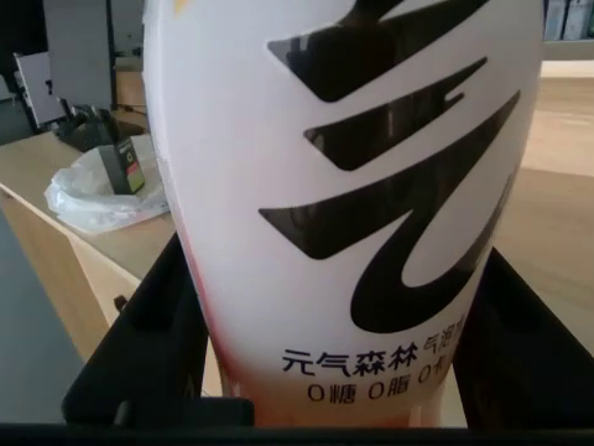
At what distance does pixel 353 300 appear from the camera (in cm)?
6.6

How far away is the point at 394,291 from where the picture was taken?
6.6 cm

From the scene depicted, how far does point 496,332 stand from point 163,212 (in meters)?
0.579

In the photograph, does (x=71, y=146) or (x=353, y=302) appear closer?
(x=353, y=302)

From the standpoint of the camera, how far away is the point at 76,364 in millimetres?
1597

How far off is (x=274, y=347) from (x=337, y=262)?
0.023 meters

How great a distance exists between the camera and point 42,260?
4.132 feet

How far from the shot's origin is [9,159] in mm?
1020

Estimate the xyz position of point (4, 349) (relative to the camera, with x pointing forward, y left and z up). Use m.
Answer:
(1.732, 1.275, -0.554)

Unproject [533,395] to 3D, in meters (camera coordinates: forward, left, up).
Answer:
(0.067, -0.039, -0.029)

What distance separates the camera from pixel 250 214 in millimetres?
60

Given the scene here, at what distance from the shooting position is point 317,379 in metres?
0.076

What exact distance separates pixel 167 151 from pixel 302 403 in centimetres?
5.5

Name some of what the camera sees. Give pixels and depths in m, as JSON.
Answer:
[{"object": "bottle", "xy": [344, 186], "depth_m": 0.056}]

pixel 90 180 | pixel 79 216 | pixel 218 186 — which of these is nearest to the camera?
pixel 218 186

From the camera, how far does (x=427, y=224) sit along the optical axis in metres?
0.062

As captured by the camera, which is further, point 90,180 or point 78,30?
point 78,30

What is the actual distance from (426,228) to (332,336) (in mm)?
25
